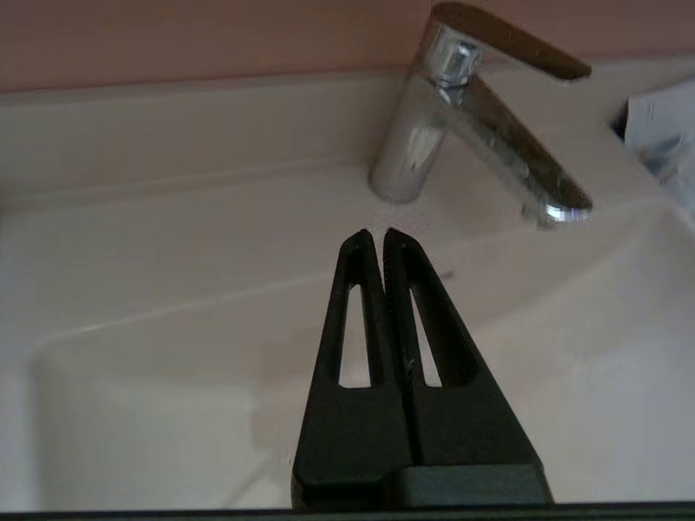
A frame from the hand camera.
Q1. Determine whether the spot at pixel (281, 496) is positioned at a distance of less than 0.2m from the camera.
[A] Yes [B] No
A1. B

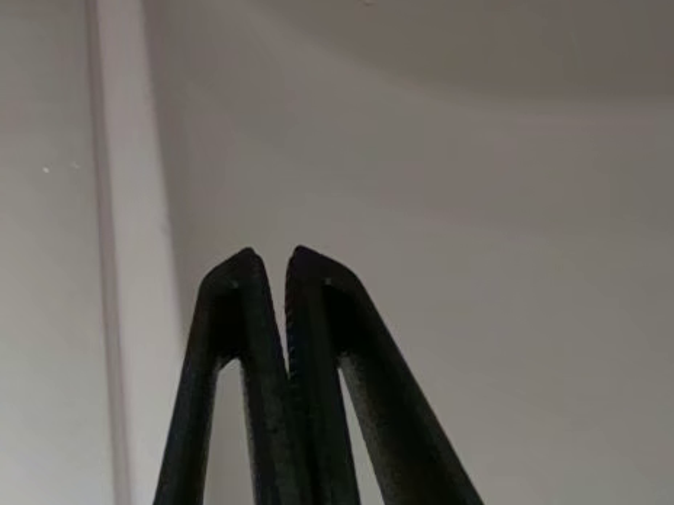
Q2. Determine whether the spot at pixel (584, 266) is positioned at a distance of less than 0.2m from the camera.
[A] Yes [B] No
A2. B

